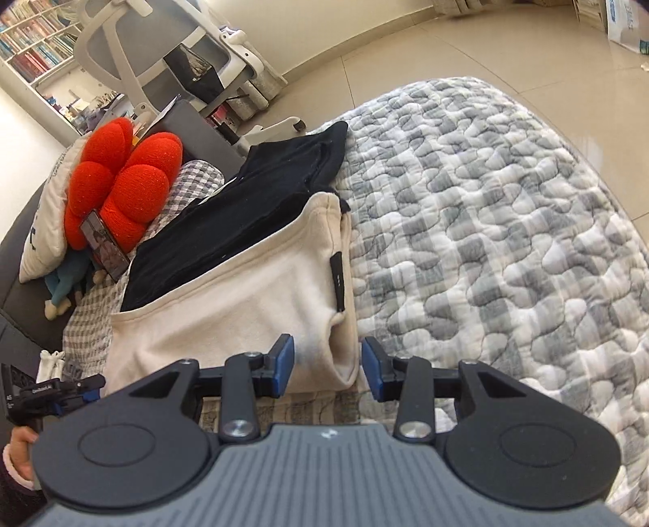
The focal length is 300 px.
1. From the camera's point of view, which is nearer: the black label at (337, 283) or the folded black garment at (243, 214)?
black label
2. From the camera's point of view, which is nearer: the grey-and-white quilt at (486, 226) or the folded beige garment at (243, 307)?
grey-and-white quilt
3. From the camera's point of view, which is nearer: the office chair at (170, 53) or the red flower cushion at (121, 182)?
red flower cushion
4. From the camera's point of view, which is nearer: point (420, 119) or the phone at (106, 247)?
point (420, 119)
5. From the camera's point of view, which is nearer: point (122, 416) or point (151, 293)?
point (122, 416)
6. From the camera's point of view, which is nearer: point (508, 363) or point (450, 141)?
point (508, 363)
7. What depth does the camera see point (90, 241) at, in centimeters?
51.6
